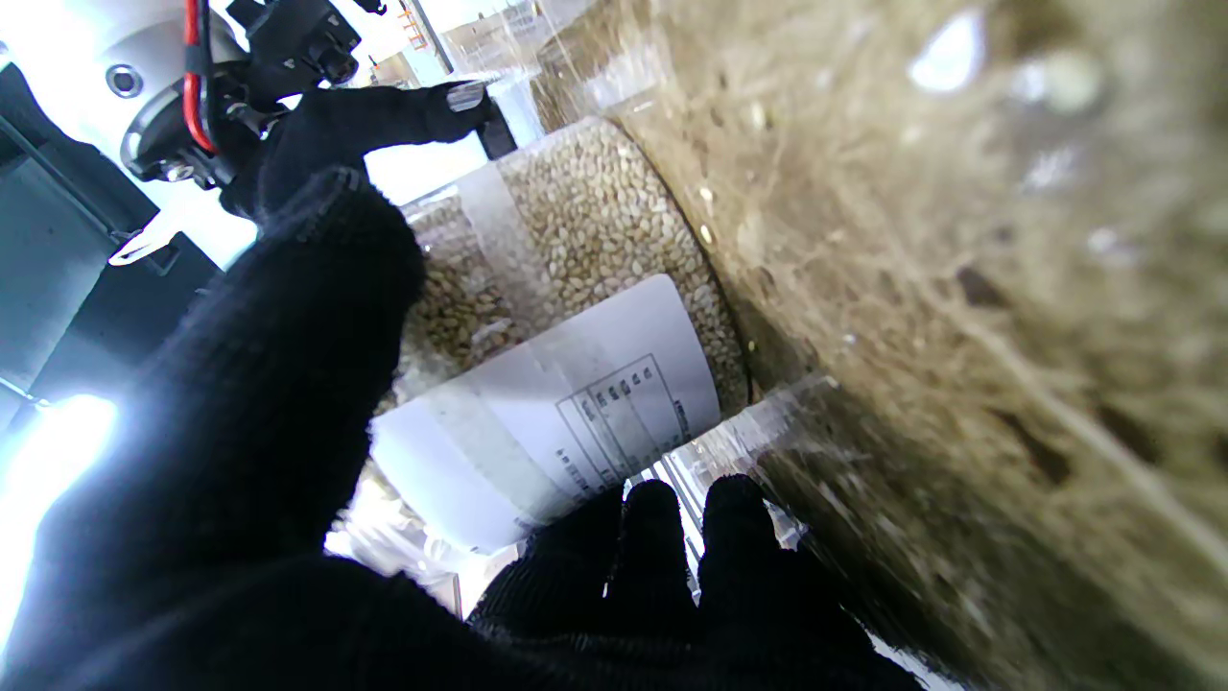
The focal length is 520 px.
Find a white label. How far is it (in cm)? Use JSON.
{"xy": [569, 411], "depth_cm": 9.4}
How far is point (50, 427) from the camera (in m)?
2.159
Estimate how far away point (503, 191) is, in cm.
9.7
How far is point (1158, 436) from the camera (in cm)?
3.3
